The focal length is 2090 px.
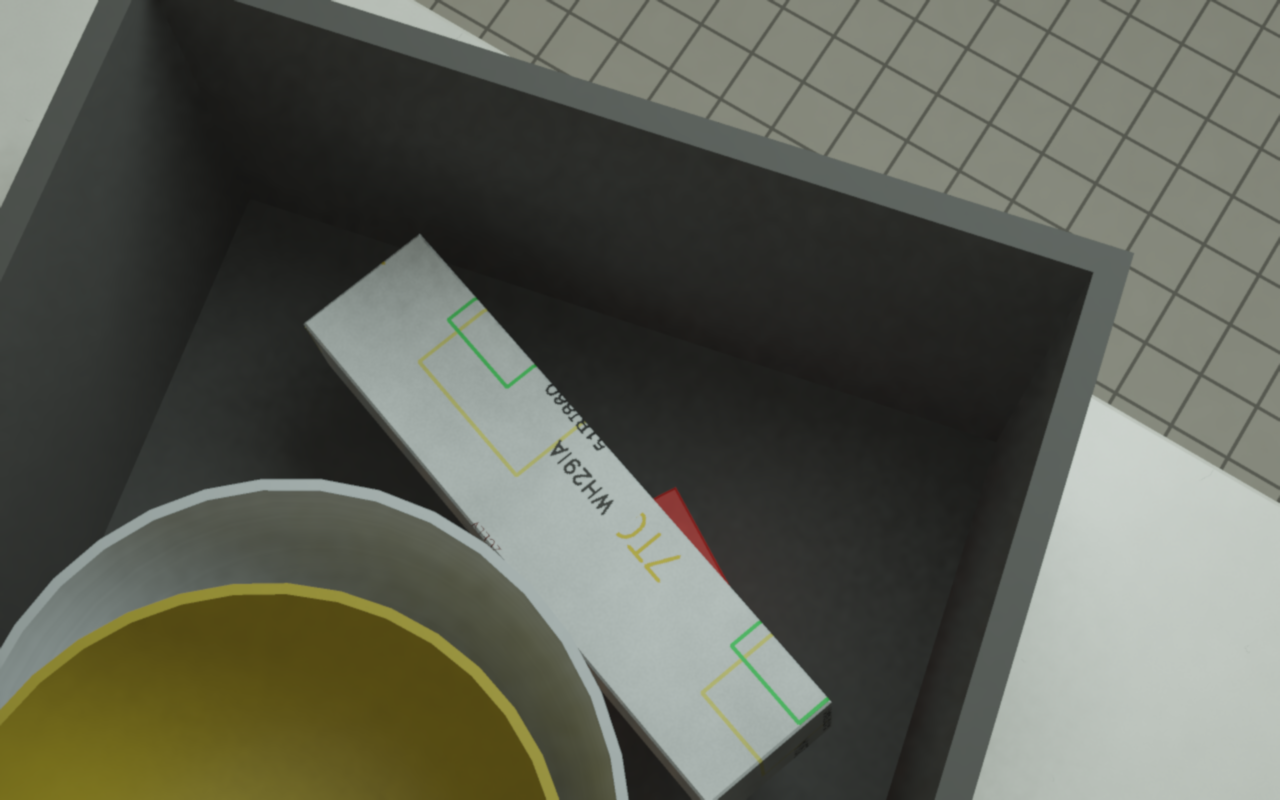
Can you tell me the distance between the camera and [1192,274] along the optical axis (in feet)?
5.325

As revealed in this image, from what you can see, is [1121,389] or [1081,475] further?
[1121,389]

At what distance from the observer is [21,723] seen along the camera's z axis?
0.548 metres

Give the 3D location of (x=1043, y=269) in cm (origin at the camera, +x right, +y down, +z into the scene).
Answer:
(11.2, -3.6, 58.2)

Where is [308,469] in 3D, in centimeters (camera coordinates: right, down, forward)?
(-11.6, 2.4, 72.9)

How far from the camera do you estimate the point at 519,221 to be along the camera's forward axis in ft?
2.254

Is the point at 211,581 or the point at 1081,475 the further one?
the point at 1081,475

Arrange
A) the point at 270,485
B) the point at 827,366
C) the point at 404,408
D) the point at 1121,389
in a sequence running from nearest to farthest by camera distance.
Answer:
the point at 270,485 < the point at 404,408 < the point at 827,366 < the point at 1121,389

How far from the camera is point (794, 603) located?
0.715 meters

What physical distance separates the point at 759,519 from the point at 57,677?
0.263 metres

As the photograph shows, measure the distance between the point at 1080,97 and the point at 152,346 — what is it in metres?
1.113

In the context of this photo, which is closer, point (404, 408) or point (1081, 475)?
point (404, 408)

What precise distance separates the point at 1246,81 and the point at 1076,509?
1044mm

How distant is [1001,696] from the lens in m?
0.537

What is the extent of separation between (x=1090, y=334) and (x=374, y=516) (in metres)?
0.201

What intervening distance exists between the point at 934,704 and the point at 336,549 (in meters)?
0.184

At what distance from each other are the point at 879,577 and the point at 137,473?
26.0cm

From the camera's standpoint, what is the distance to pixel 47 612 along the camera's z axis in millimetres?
579

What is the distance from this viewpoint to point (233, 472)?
0.729 metres

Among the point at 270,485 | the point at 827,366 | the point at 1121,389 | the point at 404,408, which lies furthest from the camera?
the point at 1121,389

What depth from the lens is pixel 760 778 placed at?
0.628m

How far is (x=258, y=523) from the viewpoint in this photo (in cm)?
58.4

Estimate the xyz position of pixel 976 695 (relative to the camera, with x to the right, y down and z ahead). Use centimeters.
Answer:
(8.7, 7.6, 53.8)
